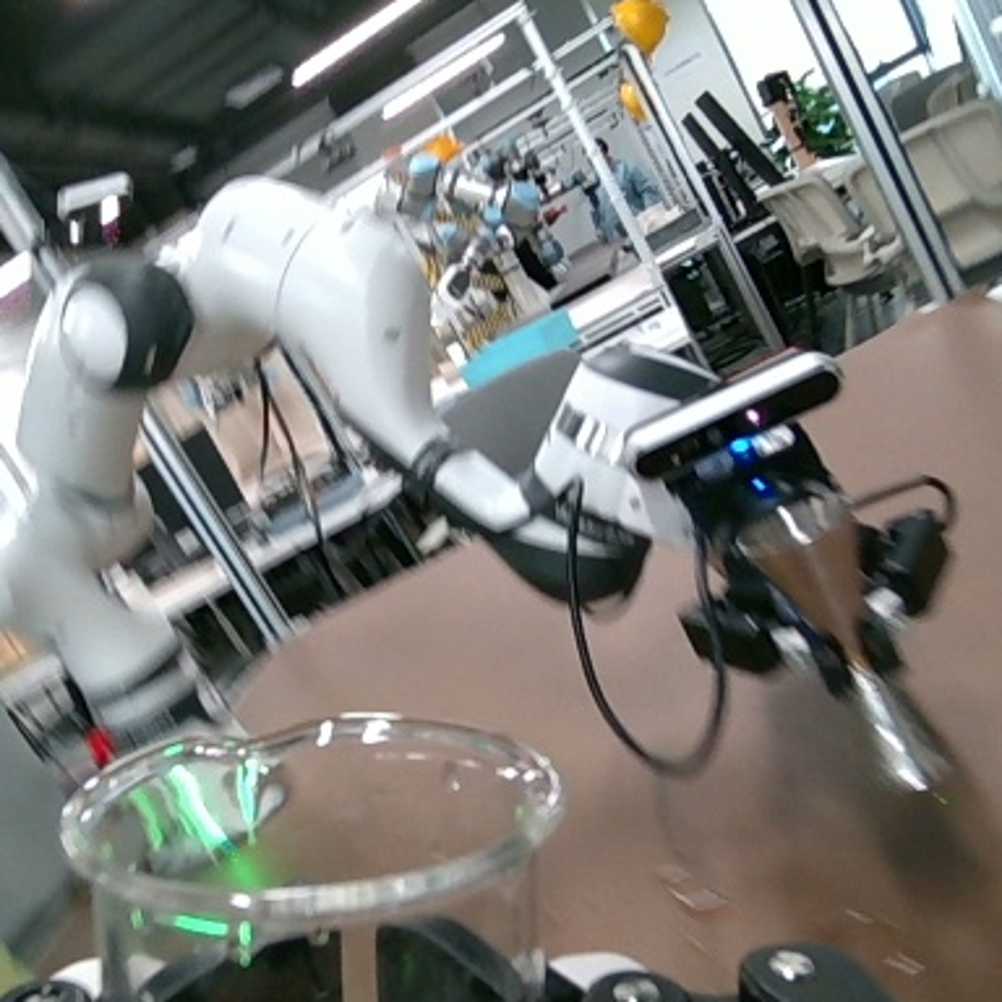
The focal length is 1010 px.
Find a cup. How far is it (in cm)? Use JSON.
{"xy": [324, 969], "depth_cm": 9.8}
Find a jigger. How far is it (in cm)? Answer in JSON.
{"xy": [804, 549], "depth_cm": 47.1}
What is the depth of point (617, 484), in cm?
62.9
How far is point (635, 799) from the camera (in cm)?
69.2
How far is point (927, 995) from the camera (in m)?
0.432
